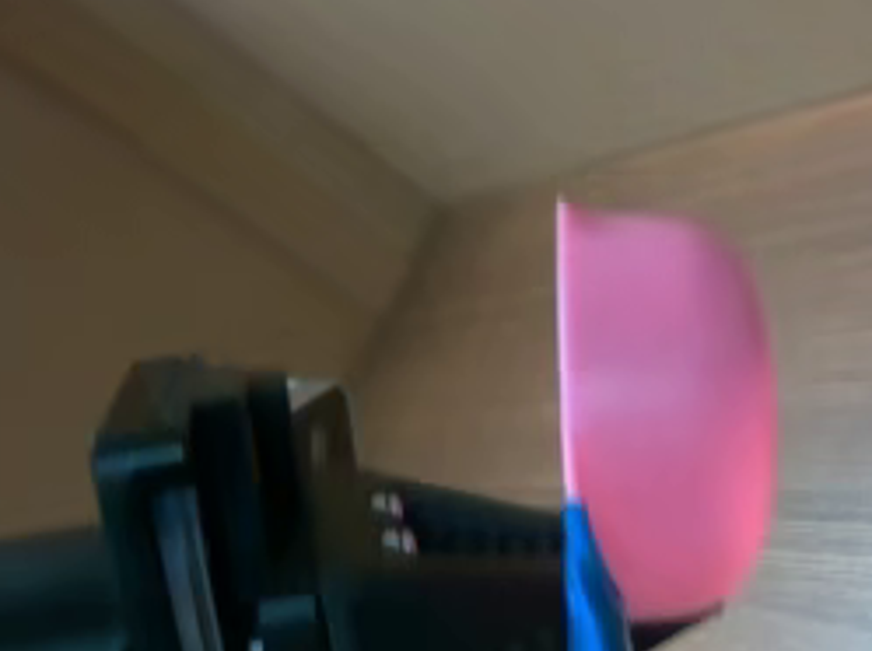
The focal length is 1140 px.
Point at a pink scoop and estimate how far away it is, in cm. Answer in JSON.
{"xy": [663, 330], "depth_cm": 16.7}
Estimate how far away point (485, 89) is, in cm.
76.9
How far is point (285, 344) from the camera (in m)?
0.901
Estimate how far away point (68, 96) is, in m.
0.811
